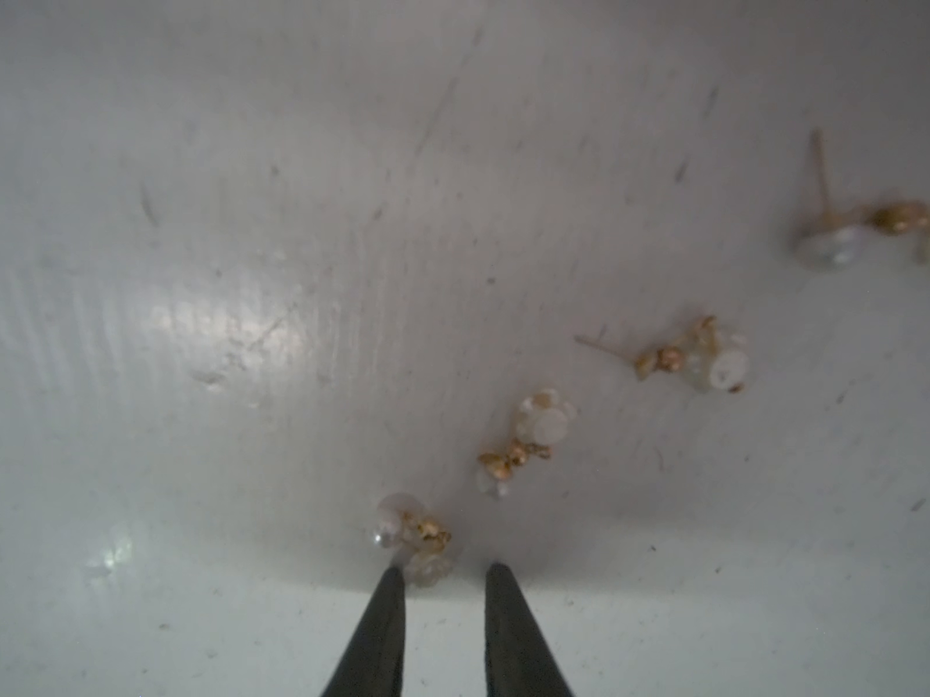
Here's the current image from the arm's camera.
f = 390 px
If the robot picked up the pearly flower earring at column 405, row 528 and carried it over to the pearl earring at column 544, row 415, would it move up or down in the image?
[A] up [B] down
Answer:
[A] up
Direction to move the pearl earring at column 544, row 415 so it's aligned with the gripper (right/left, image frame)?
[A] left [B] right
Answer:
[A] left
